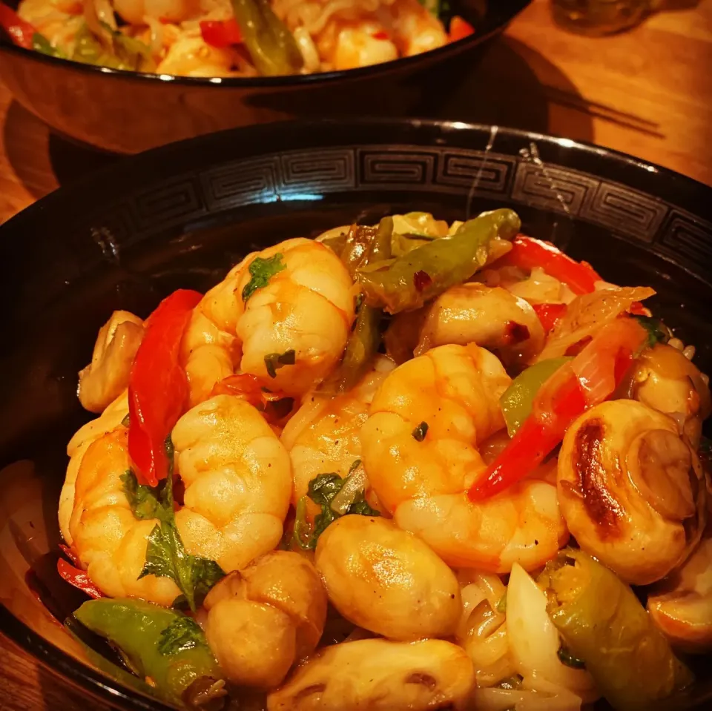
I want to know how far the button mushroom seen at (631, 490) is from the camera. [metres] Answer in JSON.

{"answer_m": 0.219}

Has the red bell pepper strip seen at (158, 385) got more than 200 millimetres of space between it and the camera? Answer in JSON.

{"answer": true}

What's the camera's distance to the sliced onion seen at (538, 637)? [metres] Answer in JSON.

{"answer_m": 0.220}

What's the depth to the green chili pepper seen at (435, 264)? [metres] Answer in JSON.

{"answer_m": 0.263}

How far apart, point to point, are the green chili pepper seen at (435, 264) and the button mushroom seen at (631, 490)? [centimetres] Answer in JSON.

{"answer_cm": 7.4}

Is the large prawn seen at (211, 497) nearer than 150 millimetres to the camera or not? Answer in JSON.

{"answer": false}

